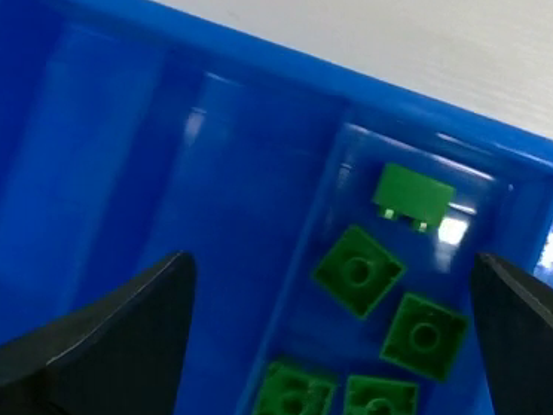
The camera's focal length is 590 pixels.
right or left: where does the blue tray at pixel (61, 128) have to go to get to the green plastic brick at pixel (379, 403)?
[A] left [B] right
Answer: [B]
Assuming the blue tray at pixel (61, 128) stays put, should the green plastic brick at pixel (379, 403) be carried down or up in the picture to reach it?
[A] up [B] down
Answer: [A]
